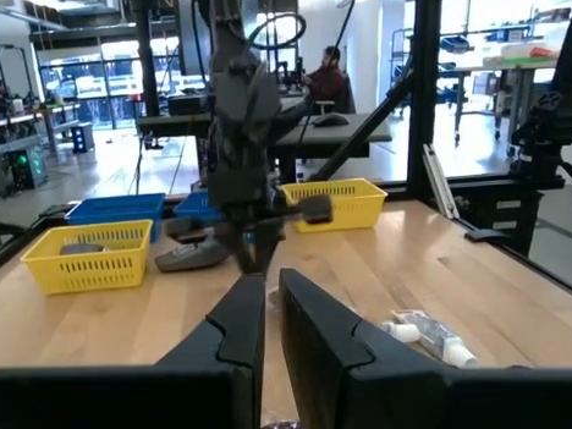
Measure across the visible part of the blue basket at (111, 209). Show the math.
Actual size ≈ 15.5 cm
Edge pixels: (72, 209), (161, 217)
Apparent size = √((161 − 72)² + (217 − 209)²) = 89 px
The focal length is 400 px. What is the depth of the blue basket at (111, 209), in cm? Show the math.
Distance = focal length × actual size / apparent size = 400 × 15.5 / 89 = 69.7 cm
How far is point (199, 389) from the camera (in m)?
0.035
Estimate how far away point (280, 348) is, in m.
0.377
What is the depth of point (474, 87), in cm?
341.3
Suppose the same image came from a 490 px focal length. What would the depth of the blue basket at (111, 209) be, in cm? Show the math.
Distance = focal length × actual size / apparent size = 490 × 15.5 / 89 = 85.3 cm
